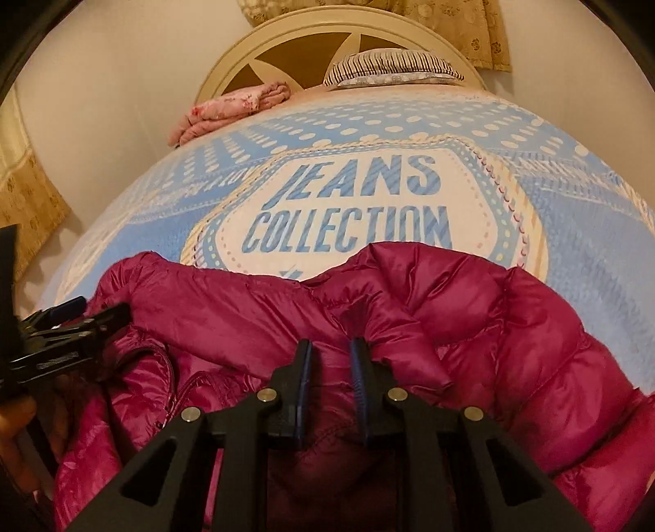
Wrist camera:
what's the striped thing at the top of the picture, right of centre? a pillow
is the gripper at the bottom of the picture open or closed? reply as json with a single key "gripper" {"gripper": "open"}
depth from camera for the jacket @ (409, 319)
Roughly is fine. 108 mm
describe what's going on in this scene a shiny magenta puffer jacket is bunched up in front of a black gripper, with another black gripper visible at the left edge. behind it is a bed with a blue and cream cover, a striped pillow and a folded pink cloth near the curved headboard. patterned gold curtains hang by the pale walls.
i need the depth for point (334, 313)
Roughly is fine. 126 mm
